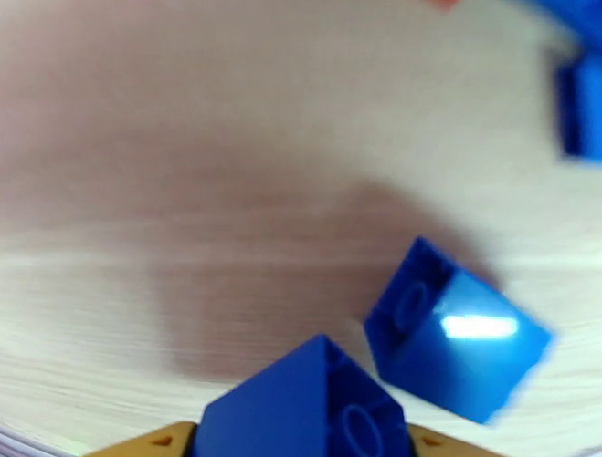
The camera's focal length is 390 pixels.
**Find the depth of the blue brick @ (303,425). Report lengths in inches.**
Somewhere near 2.2 in.

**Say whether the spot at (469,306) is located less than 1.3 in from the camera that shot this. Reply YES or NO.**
NO

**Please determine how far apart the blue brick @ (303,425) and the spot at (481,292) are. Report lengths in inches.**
My estimate is 1.9 in.

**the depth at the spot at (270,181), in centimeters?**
Roughly 10.2 cm from the viewpoint.

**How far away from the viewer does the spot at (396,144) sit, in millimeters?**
100 mm or so.

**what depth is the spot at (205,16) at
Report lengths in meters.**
I'd say 0.092 m.

